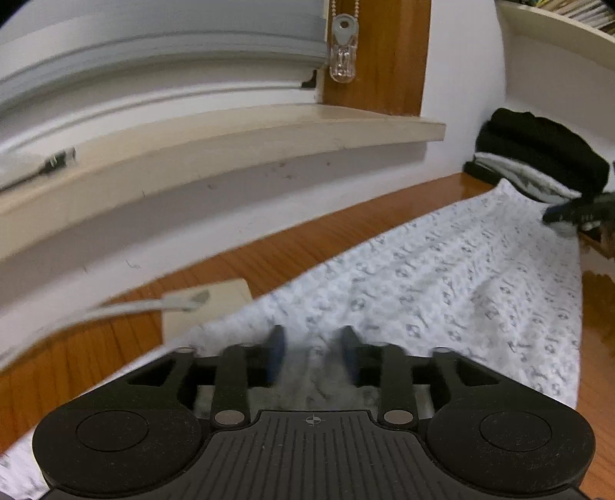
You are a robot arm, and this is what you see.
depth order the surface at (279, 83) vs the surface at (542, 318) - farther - The surface at (279, 83).
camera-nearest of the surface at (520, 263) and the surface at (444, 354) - The surface at (444, 354).
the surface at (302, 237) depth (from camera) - 28.2 cm.
